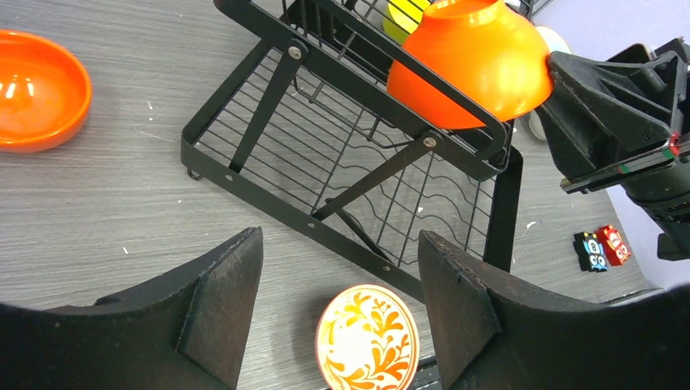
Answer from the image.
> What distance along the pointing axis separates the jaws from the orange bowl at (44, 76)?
8.4 in.
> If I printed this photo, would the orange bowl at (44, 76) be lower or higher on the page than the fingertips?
Higher.
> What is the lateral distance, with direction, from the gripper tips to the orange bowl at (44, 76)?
Left by 11.0 in.
